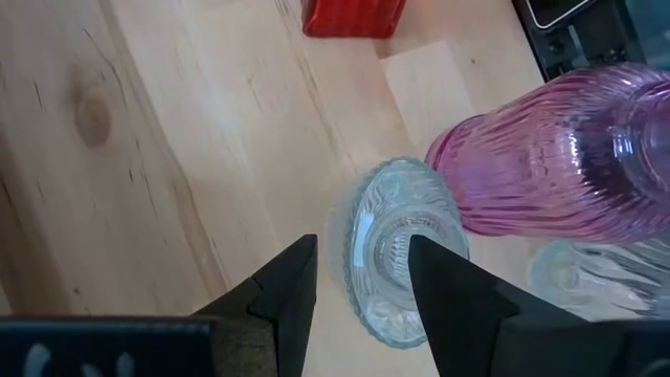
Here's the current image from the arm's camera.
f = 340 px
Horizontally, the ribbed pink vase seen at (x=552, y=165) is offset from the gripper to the right.
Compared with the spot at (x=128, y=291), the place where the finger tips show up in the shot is higher.
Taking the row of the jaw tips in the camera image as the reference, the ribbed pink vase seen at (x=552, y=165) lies above it.
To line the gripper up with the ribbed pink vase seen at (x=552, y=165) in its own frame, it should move 5.9 centimetres right and 2.6 centimetres up.
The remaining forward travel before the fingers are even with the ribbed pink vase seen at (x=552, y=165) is 0.8 centimetres.
